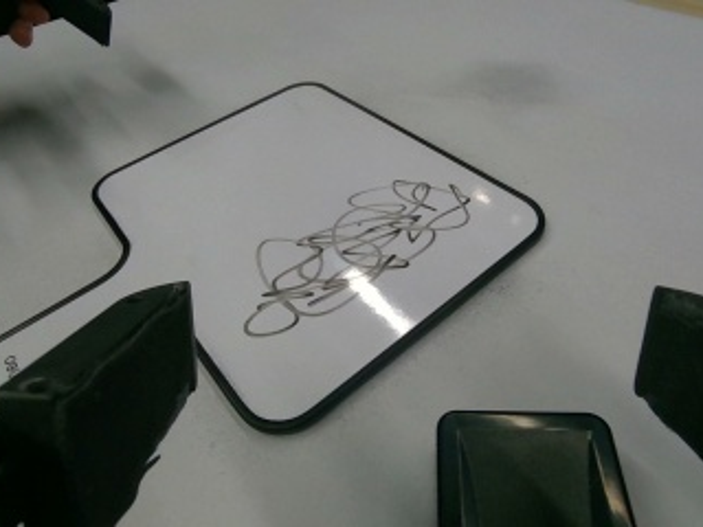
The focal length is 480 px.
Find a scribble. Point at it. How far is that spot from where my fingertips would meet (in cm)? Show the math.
Where the fingertips would meet: pixel (403, 291), depth ≈ 11.2 cm
Scribble: pixel (313, 268), depth ≈ 21.5 cm
Forward = object depth - fingertip depth = 21.5 - 11.2 = 10.3 cm
Right of the fingertips ≈ -3.3 cm
Down from the fingertips ≈ -0.4 cm
Distance = √(forward² + right² + down²) = √(10.3² + (-3.3)² + (-0.4)²) = 10.8 cm
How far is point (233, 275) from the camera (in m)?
0.217
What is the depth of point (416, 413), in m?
0.169
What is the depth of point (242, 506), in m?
0.154
